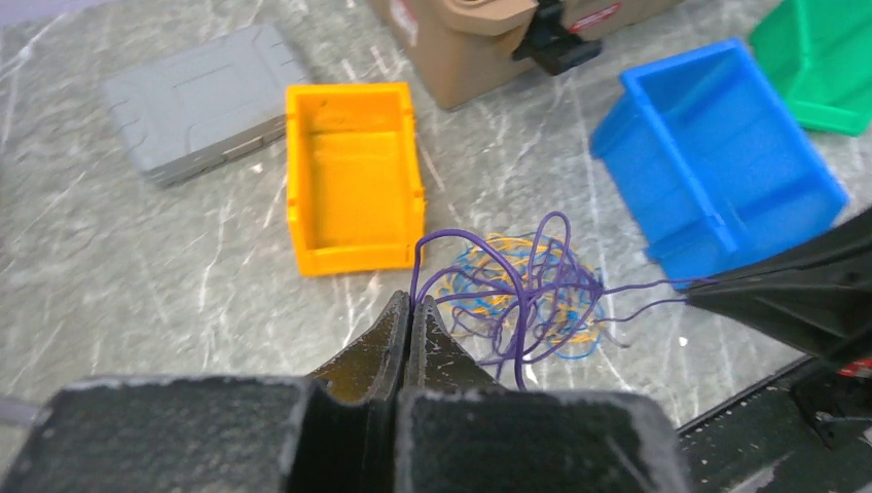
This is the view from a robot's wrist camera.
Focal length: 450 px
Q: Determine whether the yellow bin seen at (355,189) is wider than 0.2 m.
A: no
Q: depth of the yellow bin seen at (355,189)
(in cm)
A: 48.7 cm
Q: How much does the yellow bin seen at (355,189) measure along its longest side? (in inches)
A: 7.2 in
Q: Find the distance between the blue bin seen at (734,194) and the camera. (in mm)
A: 529 mm
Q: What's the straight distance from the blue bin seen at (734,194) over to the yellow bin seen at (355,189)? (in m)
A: 0.449 m
